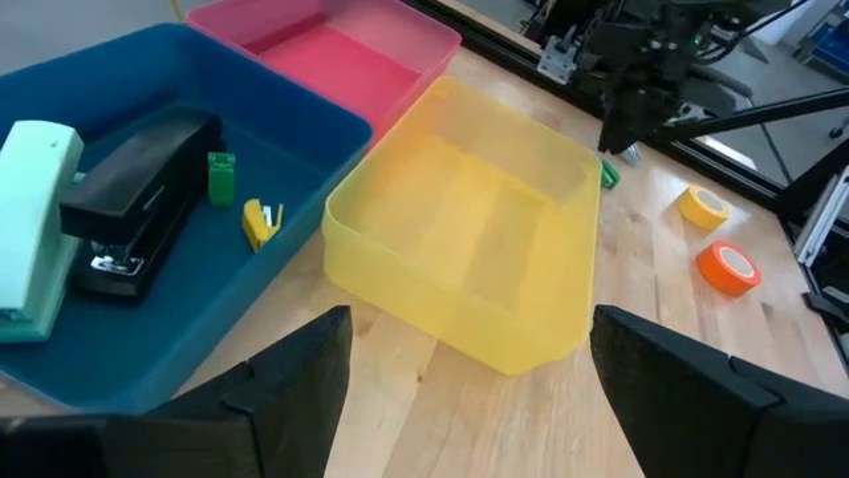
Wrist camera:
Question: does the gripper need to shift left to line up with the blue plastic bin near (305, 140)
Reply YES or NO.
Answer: YES

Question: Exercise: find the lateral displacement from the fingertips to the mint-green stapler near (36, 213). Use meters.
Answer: Looks like 0.208 m to the left.

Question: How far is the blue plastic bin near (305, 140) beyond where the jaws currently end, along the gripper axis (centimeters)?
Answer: About 27.1 cm, forward only.

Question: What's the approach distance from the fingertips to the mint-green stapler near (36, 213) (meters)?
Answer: Roughly 0.110 m ahead of the tips.

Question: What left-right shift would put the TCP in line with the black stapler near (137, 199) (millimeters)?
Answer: 164 mm to the left, roughly.

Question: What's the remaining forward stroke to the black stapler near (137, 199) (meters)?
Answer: I'd say 0.122 m.

